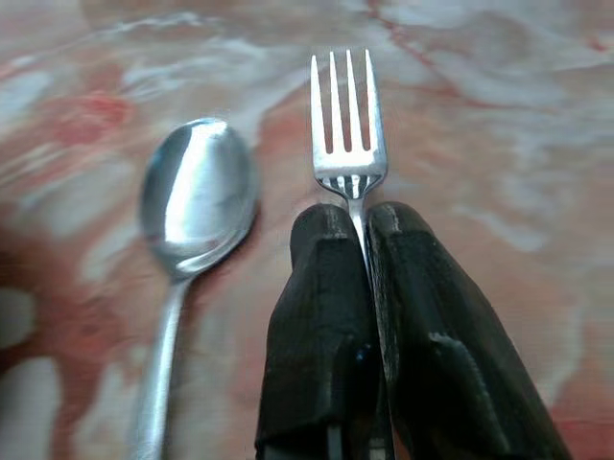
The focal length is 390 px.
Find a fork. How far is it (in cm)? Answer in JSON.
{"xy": [350, 172], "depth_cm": 13.2}
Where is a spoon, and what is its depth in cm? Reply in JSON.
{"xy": [199, 198], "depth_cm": 12.0}
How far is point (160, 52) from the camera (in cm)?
21.9
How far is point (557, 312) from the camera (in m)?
0.109
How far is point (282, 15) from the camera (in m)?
0.240
